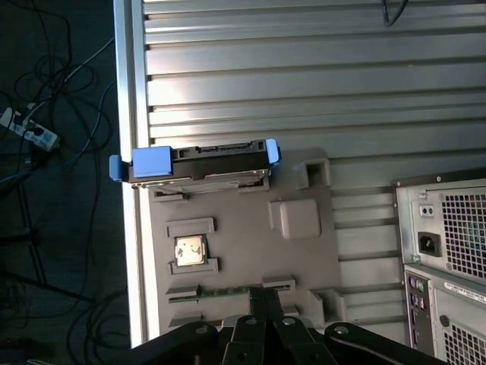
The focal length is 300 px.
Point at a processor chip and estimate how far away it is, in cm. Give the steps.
Location: (190, 247)
Edge pixels: (174, 252), (205, 249)
Size in pixels = √((205 − 174)² + (252 − 249)²) = 31 px
Real size ≈ 3.5 cm
Depth = focal length × real size ÷ size in pixels = 300 × 3.5 ÷ 31 = 33.9 cm
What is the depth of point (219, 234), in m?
0.35
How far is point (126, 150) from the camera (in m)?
0.36
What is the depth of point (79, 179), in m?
1.17
